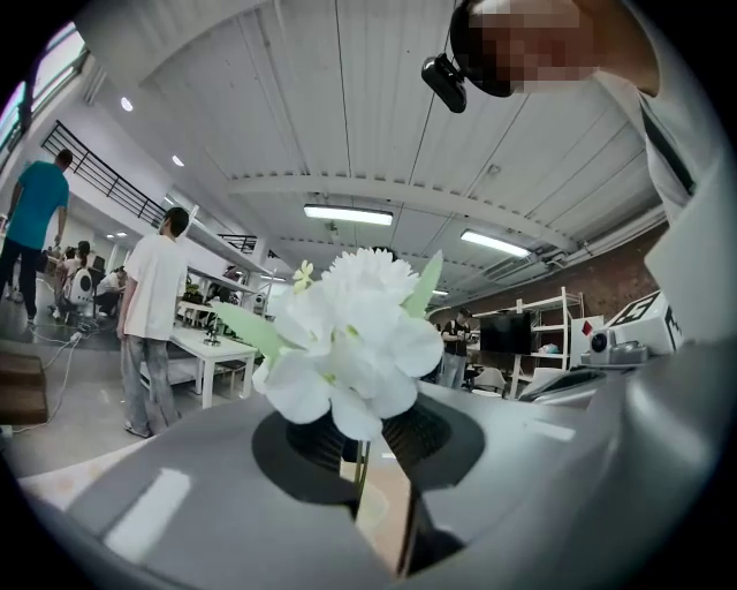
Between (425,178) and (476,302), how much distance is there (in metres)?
4.750

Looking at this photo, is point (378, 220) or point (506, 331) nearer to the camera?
point (378, 220)

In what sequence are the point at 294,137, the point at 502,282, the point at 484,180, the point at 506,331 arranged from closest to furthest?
the point at 294,137, the point at 484,180, the point at 506,331, the point at 502,282

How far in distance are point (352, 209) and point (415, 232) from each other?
4.588ft

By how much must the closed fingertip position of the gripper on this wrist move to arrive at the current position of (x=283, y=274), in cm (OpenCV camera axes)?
(-275.1, -64.8, 530.1)

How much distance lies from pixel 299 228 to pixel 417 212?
2424mm

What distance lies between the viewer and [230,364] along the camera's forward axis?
70.59 inches

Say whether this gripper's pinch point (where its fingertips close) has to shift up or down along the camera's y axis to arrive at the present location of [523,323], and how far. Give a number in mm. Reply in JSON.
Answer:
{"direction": "down", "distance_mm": 498}

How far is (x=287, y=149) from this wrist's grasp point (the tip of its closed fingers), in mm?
2477

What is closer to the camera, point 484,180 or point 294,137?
point 294,137

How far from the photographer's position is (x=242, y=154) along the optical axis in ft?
5.268

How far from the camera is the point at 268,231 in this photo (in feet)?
11.576

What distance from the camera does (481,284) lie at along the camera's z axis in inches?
177.63

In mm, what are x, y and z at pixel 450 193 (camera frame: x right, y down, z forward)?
(1098, -1311, 1975)

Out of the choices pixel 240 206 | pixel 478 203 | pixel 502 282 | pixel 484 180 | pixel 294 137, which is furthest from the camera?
pixel 502 282

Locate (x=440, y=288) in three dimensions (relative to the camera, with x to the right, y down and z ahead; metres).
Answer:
(2.318, -0.132, 5.257)

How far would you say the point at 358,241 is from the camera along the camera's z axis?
373.5 centimetres

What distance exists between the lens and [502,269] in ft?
10.712

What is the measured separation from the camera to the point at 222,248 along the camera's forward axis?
6.457 ft

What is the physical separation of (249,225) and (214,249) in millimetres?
1084

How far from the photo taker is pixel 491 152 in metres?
1.273

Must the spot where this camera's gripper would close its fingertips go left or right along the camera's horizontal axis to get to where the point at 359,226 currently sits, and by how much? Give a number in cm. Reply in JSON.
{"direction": "left", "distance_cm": 14.4}

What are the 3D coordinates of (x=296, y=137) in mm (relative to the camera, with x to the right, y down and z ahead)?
(-766, -1690, 1443)

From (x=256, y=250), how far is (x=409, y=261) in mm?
3603

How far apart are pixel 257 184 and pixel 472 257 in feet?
13.984

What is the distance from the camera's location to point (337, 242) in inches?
153.98

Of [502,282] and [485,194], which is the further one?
[502,282]
